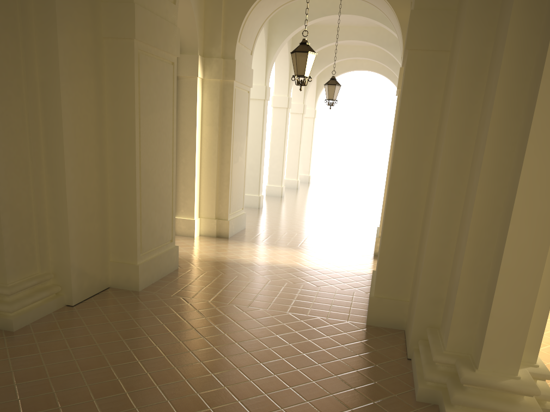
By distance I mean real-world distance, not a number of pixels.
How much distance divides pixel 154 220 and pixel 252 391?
399cm

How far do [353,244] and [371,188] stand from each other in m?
16.0

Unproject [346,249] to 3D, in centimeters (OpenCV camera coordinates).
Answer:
(171, 104, 1134)

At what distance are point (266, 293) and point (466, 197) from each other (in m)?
3.75

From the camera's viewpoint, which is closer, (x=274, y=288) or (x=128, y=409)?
(x=128, y=409)

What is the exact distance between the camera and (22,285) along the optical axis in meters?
5.84

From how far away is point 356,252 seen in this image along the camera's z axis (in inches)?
438

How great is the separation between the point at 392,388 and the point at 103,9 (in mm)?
6094

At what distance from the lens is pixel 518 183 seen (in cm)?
406

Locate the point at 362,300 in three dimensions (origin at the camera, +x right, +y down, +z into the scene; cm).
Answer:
(144, 153, 766)

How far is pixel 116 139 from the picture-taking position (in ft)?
23.3

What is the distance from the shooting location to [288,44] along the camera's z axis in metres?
19.2

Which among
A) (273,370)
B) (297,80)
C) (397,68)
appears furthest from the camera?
(397,68)

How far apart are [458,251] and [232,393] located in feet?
8.91

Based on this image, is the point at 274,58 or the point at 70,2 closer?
the point at 70,2

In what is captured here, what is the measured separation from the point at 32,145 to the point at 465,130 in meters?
5.06

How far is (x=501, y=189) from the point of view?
14.5 ft

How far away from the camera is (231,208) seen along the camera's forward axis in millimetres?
11826

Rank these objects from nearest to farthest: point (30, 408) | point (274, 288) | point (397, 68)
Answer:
point (30, 408)
point (274, 288)
point (397, 68)

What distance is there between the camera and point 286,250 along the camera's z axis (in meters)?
10.8

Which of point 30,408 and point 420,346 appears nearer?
point 30,408

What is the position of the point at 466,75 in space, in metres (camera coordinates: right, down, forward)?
(1.94, -1.29, 5.09)

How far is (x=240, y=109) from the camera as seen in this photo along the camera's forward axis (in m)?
11.9
